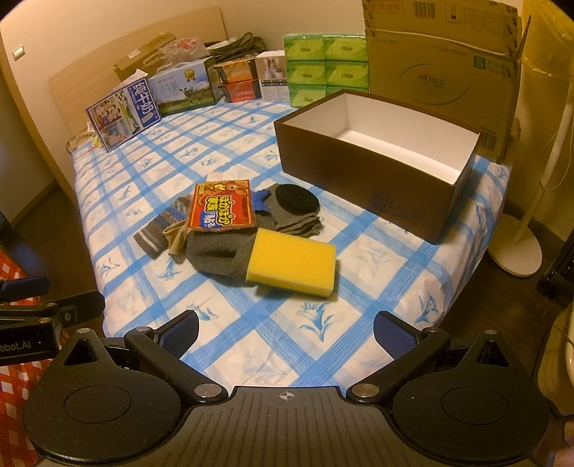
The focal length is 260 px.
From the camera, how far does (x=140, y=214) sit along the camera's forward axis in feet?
1.776

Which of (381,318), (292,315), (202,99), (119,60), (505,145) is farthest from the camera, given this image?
(119,60)

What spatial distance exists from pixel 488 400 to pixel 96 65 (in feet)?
6.561

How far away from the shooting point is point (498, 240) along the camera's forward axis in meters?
0.852

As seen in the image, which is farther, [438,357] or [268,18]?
[268,18]

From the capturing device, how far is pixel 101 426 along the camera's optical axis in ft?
0.119

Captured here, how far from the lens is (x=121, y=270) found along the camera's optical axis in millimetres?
441

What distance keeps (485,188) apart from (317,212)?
37.1 cm

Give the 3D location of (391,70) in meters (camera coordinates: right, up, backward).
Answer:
(0.275, 0.464, -0.550)

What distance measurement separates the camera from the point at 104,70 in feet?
3.713

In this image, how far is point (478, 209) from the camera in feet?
1.326

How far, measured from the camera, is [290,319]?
1.118 feet

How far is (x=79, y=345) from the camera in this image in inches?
2.56

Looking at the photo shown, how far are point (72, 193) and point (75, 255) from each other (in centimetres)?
52.2

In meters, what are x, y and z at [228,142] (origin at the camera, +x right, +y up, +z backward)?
(-0.158, 0.293, -0.693)

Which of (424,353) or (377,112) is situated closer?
(424,353)

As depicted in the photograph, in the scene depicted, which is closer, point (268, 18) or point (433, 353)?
point (433, 353)

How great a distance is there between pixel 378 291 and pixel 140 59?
5.673ft

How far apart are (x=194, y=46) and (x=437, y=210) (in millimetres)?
1559

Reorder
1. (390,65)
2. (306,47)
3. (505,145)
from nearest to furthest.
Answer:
(505,145), (390,65), (306,47)

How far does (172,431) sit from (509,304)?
3.694 ft

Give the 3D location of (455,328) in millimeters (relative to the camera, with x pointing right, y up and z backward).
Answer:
(575, -271, -751)

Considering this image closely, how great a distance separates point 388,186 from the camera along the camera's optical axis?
0.376 m
